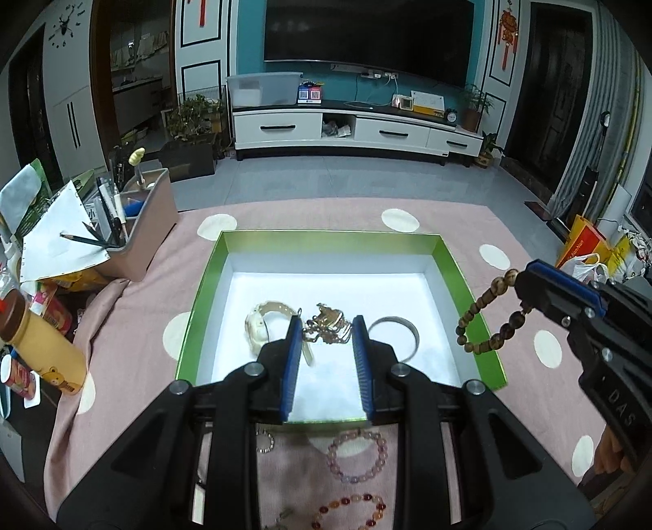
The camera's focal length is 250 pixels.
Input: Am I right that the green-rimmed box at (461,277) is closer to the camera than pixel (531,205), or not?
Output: yes
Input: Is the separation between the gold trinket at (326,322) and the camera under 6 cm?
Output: no
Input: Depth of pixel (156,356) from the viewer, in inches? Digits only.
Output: 8.8
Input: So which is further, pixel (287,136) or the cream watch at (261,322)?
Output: pixel (287,136)
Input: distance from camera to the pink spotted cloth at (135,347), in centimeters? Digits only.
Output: 22.6
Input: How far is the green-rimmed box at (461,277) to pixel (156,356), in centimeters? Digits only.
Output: 36.0
